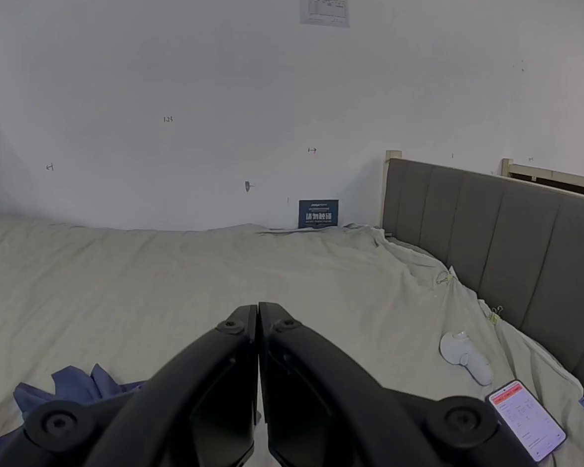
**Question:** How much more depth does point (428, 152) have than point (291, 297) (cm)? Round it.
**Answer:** 57 centimetres.

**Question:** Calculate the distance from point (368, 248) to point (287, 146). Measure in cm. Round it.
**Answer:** 53 centimetres.

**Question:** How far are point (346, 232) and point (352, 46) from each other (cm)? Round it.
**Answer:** 80 centimetres.

